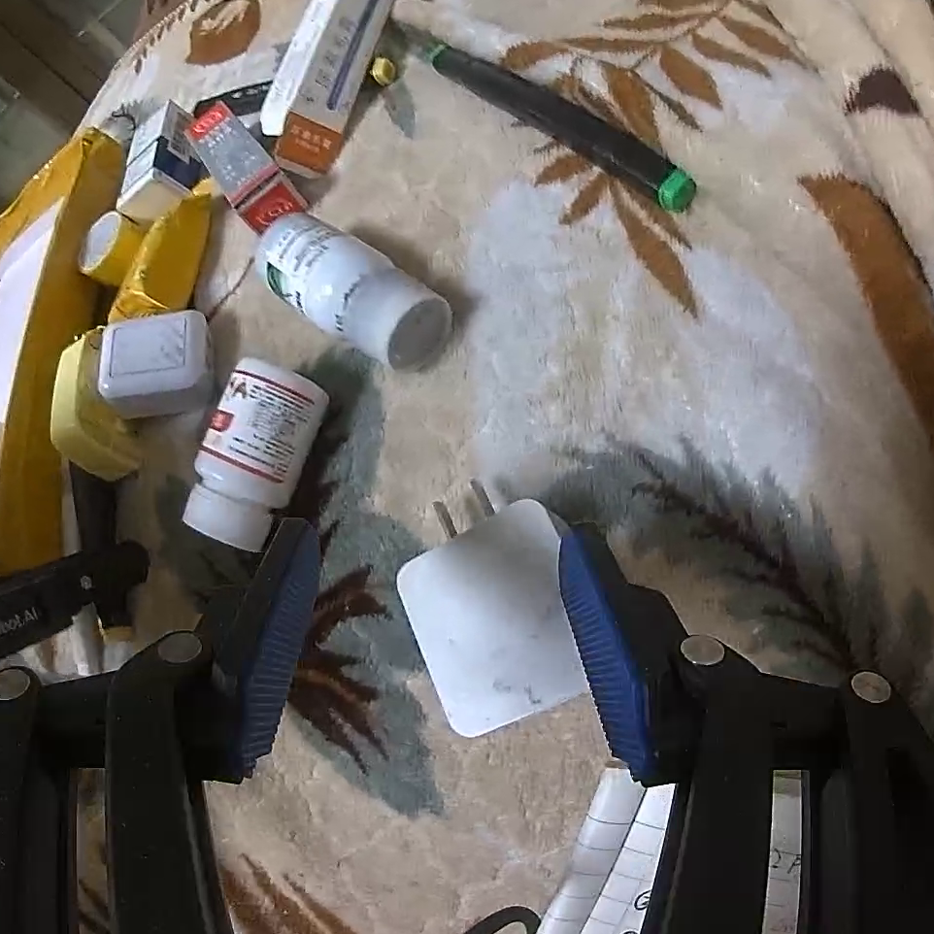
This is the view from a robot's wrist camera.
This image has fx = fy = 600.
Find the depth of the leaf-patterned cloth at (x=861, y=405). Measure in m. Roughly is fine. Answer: The depth is 0.13 metres.
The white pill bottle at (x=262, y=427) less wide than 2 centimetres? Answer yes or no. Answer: No
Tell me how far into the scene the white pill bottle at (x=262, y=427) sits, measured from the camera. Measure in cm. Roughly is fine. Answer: About 18 centimetres.
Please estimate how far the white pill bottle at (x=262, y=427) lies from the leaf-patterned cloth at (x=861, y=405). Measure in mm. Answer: It comes to 174 millimetres.
